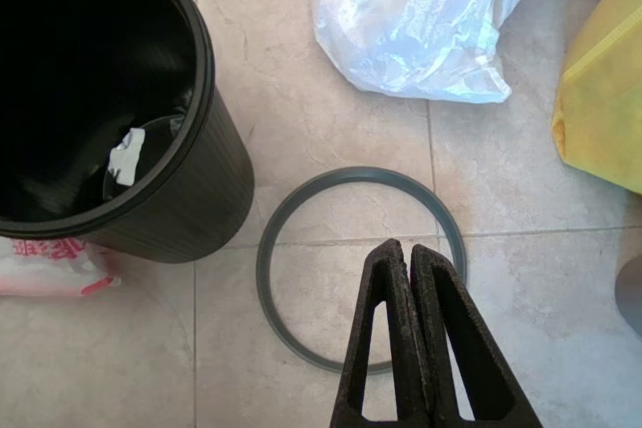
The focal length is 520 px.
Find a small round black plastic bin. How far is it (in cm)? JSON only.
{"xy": [30, 71], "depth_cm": 51.0}
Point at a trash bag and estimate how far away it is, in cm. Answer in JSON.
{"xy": [406, 39], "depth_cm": 56.9}
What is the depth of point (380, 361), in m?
0.62
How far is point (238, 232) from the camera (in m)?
0.65
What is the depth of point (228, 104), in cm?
66.7
